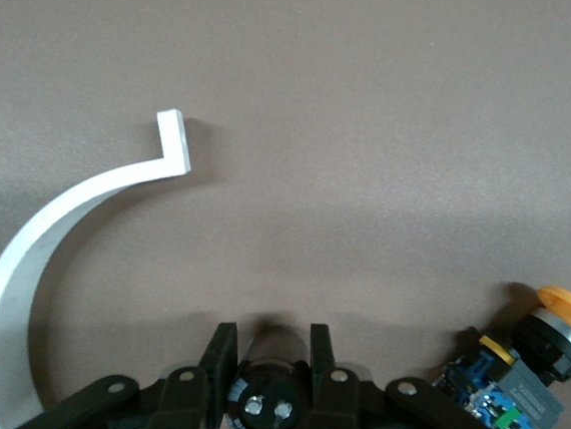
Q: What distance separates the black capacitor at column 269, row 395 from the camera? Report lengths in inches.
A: Close to 5 in.
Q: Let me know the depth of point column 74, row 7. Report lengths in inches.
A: Close to 7 in.
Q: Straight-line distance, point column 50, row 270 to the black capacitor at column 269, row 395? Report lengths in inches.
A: I'd say 4 in.
